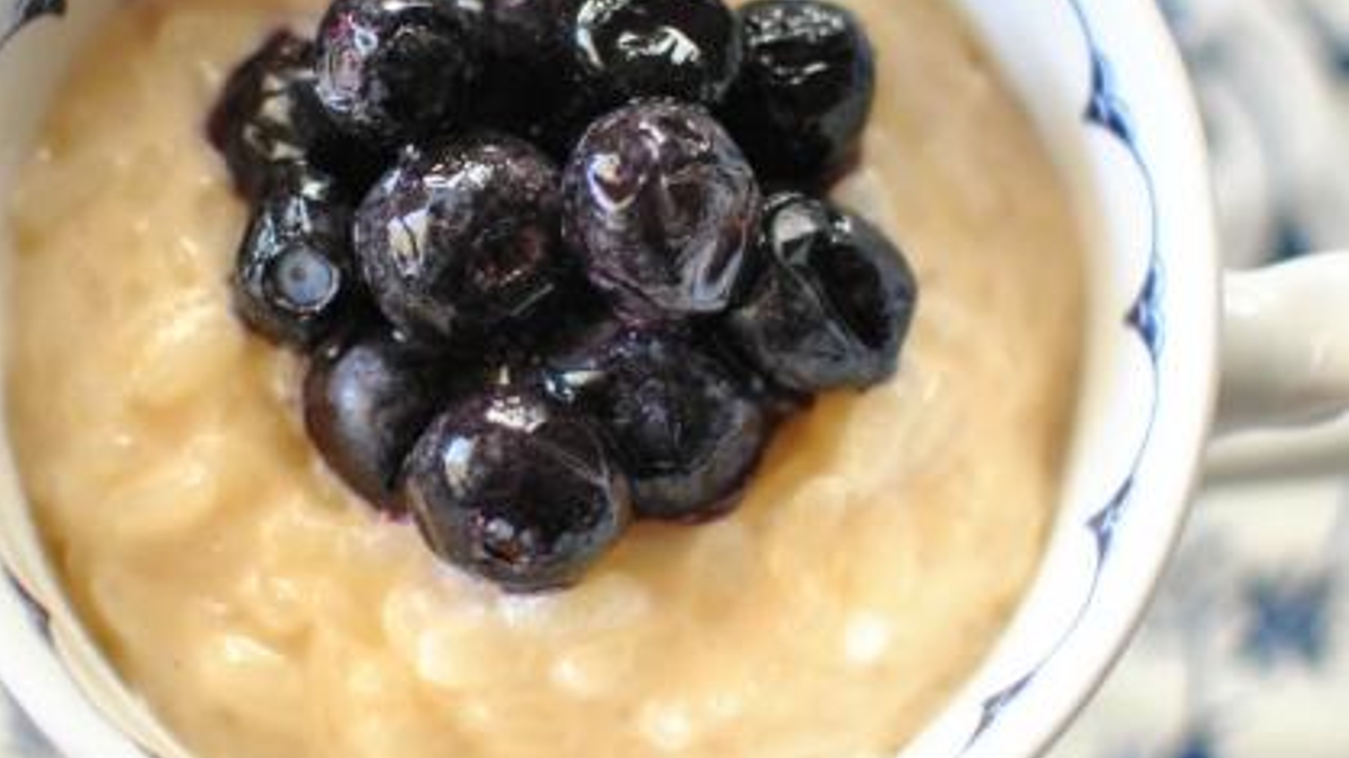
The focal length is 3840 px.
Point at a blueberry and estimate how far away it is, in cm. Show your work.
Pixel: (666, 414)
Endpoints: (582, 337), (743, 488)
Span in the image = sqrt((743 - 582)**2 + (488 - 337)**2) = 221 px
True span ~ 1.5 cm
Distance = focal length * true span / span in the image = 3840 * 1.5 / 221 = 26.1 cm
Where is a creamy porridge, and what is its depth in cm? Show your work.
Pixel: (669, 614)
Endpoints: (20, 343), (1047, 508)
Span in the image = sqrt((1047 - 20)**2 + (508 - 343)**2) = 1040 px
True span ~ 7.3 cm
Distance = focal length * true span / span in the image = 3840 * 7.3 / 1040 = 27.0 cm
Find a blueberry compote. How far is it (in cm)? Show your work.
Pixel: (556, 240)
Endpoints: (246, 227), (905, 259)
Span in the image = sqrt((905 - 246)**2 + (259 - 227)**2) = 660 px
True span ~ 4.5 cm
Distance = focal length * true span / span in the image = 3840 * 4.5 / 660 = 26.2 cm
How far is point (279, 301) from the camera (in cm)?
26.3
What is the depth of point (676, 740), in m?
0.266
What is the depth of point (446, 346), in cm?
25.9
